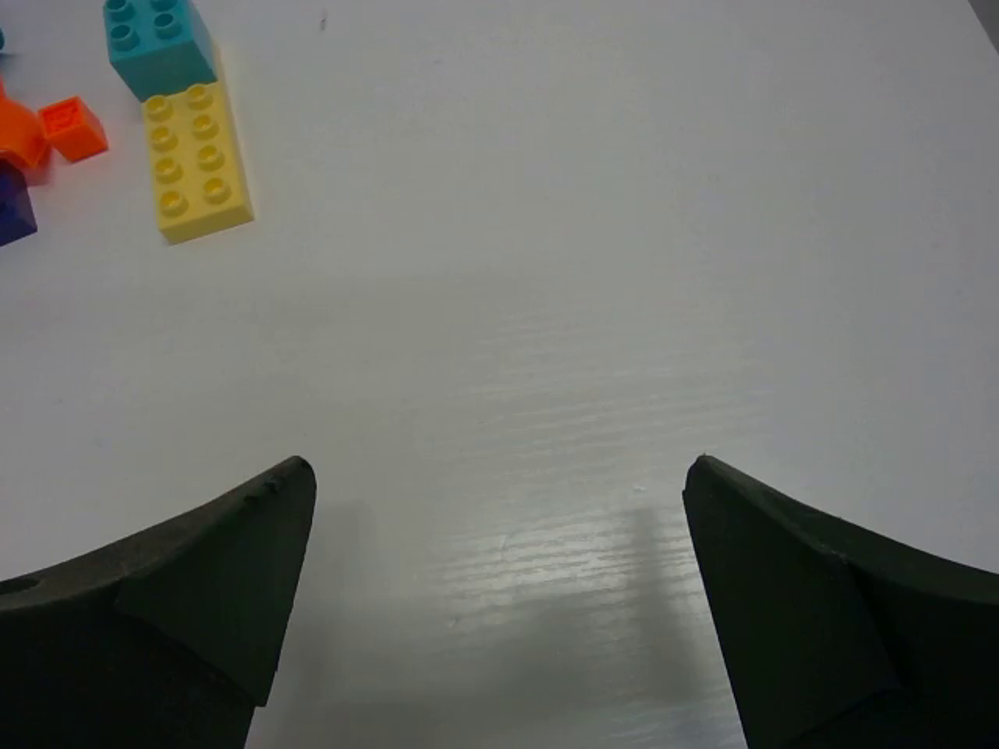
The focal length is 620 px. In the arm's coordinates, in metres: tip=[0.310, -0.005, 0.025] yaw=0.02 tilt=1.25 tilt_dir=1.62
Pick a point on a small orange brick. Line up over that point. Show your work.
Small orange brick: at (74, 131)
Where the gripper would land: (509, 508)
Error right in the image ≈ -0.167 m
Error up in the image ≈ 0.145 m
Image right, in the arm's axes = (cos(yaw), sin(yaw)) = (cos(0.02), sin(0.02)) = (1.000, 0.020)
Image up, in the arm's axes = (-sin(yaw), cos(yaw)) = (-0.020, 1.000)
Move = error right × image right + error up × image up = -0.167 × (1.000, 0.020) + 0.145 × (-0.020, 1.000) = (-0.170, 0.142) m
Target = tip + move = (0.310, -0.005) + (-0.170, 0.142) = (0.140, 0.137) m
Length of the move = √((-0.170)² + 0.142²) = 0.222 m
Lined up before moving (within 0.02 m)? 0.222 ≥ 0.02, so no
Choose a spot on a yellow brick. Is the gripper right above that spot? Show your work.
Yellow brick: at (199, 183)
Where the gripper would land: (509, 508)
Error right in the image ≈ -0.116 m
Error up in the image ≈ 0.121 m
Image right, in the arm's axes = (cos(yaw), sin(yaw)) = (cos(0.02), sin(0.02)) = (1.000, 0.020)
Image up, in the arm's axes = (-sin(yaw), cos(yaw)) = (-0.020, 1.000)
Move = error right × image right + error up × image up = -0.116 × (1.000, 0.020) + 0.121 × (-0.020, 1.000) = (-0.118, 0.119) m
Target = tip + move = (0.310, -0.005) + (-0.118, 0.119) = (0.192, 0.114) m
Length of the move = √((-0.118)² + 0.119²) = 0.168 m
Lined up (within 0.02 m)? 0.168 ≥ 0.02, so no
